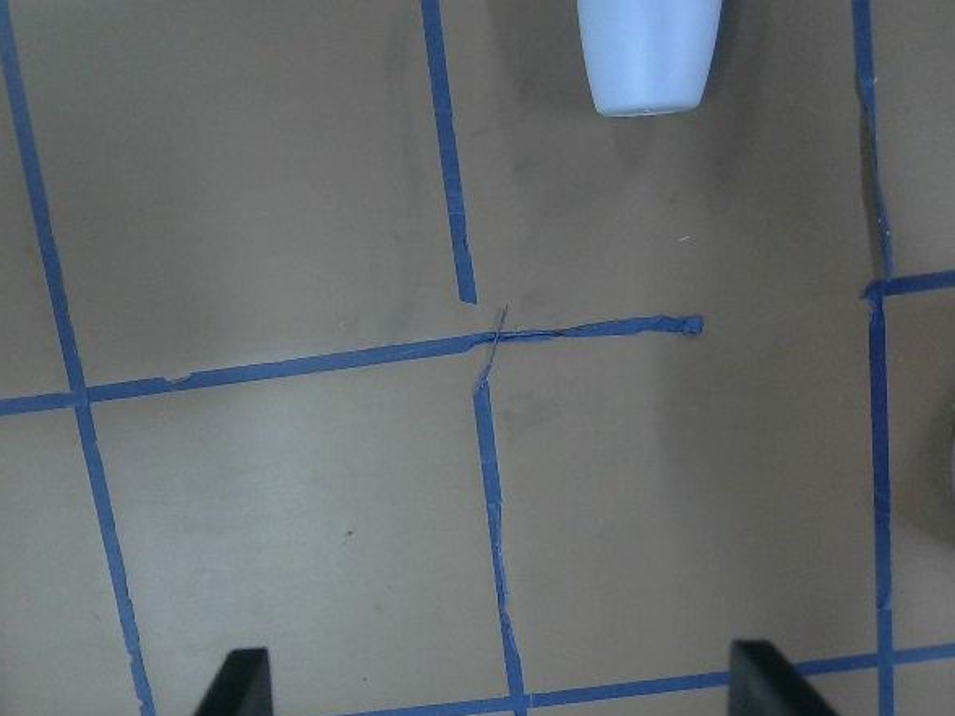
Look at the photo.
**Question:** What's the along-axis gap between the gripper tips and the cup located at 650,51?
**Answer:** Roughly 221 mm.

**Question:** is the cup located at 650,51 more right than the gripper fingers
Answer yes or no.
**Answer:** yes

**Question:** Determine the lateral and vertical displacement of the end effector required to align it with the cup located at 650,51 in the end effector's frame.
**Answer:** 87 mm to the right and 199 mm up.

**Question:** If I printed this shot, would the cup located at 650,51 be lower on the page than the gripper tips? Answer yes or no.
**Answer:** No.

